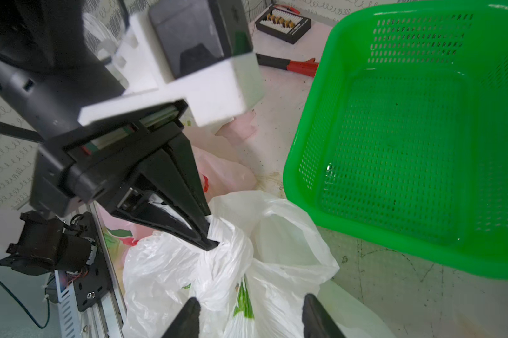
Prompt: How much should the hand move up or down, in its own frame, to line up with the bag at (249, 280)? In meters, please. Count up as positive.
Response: -0.039

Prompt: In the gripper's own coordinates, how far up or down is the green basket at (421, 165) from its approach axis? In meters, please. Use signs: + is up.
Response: -0.032

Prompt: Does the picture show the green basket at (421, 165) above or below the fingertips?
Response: above

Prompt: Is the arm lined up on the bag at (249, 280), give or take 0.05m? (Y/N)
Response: Y

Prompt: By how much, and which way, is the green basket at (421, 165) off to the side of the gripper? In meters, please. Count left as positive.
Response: -0.263

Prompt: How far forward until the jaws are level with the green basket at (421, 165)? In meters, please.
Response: 0.245

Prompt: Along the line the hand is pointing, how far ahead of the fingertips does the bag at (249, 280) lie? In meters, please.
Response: 0.047

